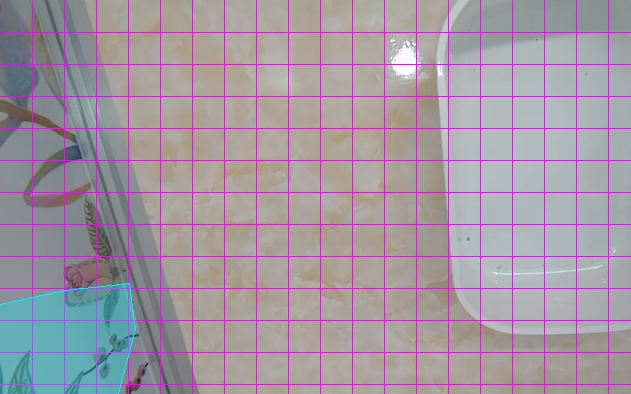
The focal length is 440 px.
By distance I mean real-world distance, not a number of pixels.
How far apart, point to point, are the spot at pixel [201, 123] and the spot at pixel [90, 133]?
0.131 meters
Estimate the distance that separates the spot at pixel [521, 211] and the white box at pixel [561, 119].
0.078 meters
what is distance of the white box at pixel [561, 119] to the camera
0.336 meters
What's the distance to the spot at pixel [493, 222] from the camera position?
0.374 meters
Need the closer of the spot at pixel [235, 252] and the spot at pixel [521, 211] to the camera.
the spot at pixel [521, 211]
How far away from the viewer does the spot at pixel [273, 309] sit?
0.459 meters
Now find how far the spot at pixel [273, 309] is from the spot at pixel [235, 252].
0.068 meters
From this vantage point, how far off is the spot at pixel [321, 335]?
0.458 meters
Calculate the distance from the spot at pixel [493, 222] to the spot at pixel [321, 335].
0.204 meters
